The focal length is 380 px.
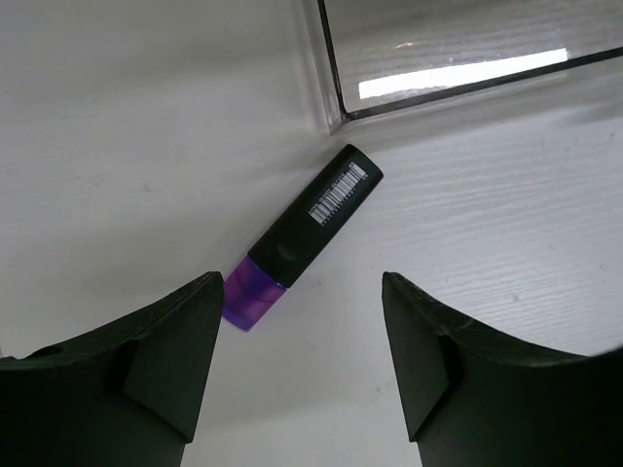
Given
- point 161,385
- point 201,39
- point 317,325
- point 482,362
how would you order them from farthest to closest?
point 317,325, point 201,39, point 161,385, point 482,362

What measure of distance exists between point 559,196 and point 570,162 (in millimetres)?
17

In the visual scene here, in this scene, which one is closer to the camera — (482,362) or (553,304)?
(482,362)

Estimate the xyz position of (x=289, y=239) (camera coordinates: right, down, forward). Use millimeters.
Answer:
(-12, 0, 181)

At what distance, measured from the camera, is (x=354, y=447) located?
220mm

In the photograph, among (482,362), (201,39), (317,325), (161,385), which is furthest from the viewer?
(317,325)

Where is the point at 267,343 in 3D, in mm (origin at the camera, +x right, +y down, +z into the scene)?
(-26, 57, 207)

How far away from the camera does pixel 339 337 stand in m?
0.207

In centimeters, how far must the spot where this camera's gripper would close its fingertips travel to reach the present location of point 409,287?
4.6

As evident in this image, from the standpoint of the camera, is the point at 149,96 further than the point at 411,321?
Yes

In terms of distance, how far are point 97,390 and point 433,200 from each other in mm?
168

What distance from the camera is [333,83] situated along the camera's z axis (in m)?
0.182

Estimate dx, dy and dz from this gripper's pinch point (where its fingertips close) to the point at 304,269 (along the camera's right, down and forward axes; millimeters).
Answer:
(1, -1, 39)

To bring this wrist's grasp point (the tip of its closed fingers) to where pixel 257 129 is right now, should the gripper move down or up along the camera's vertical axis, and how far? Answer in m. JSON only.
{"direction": "up", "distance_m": 0.069}

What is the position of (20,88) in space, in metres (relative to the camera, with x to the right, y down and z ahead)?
(-0.141, -0.072, 0.181)

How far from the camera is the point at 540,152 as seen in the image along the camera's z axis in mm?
190

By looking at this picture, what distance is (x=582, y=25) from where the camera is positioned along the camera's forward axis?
0.585ft

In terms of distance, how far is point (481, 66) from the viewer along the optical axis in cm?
18.1

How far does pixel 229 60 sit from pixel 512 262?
176 mm

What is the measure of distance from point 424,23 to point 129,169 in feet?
0.520

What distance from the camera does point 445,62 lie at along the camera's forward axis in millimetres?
181

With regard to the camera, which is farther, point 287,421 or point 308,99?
point 287,421

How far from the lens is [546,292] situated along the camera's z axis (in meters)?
0.204

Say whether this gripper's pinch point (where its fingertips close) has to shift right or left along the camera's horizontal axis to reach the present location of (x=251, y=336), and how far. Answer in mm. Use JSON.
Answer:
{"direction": "left", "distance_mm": 28}

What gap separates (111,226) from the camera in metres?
0.193

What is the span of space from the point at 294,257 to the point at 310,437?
0.368 feet

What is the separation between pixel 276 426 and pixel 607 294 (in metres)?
0.197
